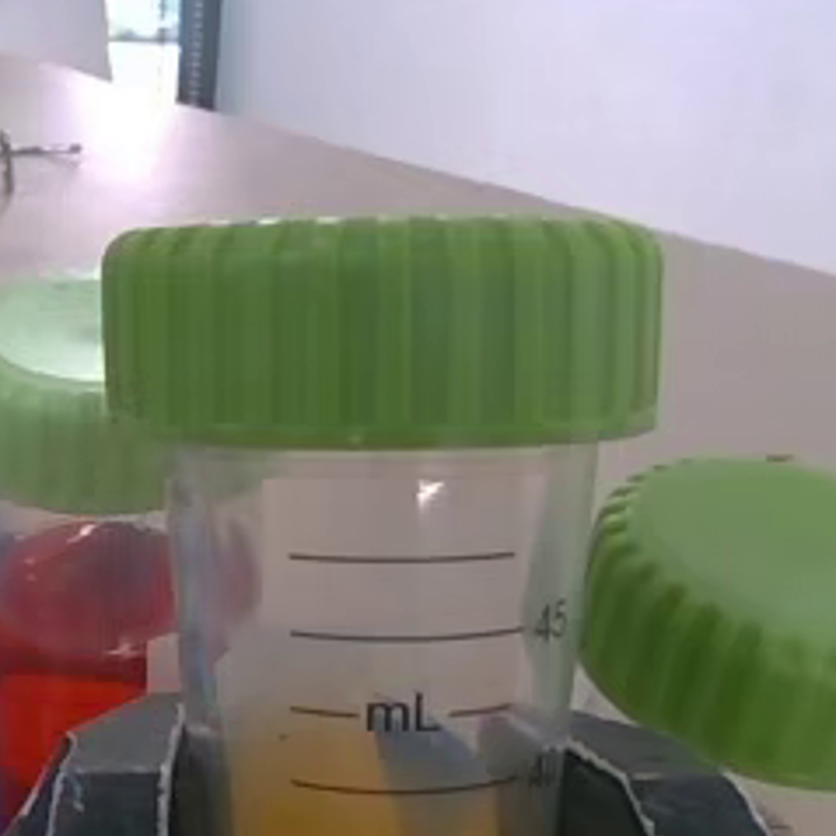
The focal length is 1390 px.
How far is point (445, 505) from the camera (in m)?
0.078
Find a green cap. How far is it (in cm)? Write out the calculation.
Pixel: (299, 330)
Edge pixels: (106, 332), (659, 332)
Apparent span = 659 - 106 = 553 px
True span ~ 3.2 cm
Distance from the camera = focal length * true span / apparent span = 1390 * 3.2 / 553 = 8.0 cm
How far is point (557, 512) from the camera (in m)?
0.082
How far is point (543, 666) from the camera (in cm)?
8.5
